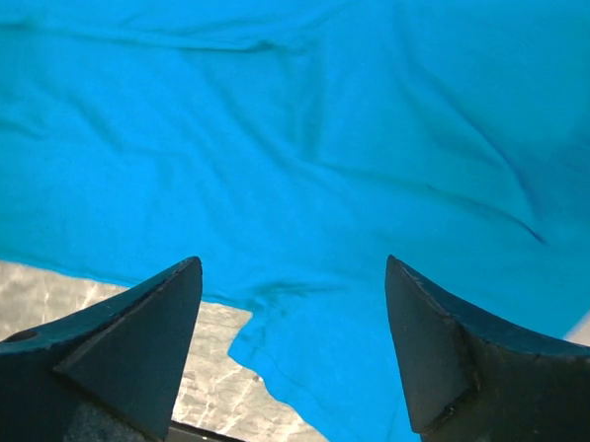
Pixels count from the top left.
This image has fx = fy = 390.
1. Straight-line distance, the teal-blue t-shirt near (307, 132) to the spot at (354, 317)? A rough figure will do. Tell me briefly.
Roughly 14 centimeters.
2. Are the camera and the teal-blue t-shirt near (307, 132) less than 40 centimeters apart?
Yes
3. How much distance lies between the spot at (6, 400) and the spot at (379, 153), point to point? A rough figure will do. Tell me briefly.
Around 23 centimeters, point to point.
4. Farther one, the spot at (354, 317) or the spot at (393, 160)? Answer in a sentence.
The spot at (354, 317) is more distant.
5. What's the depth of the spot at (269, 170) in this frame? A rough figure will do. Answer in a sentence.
That's 27 centimeters.
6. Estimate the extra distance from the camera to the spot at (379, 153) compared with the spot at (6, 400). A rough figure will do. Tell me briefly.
19 centimeters.
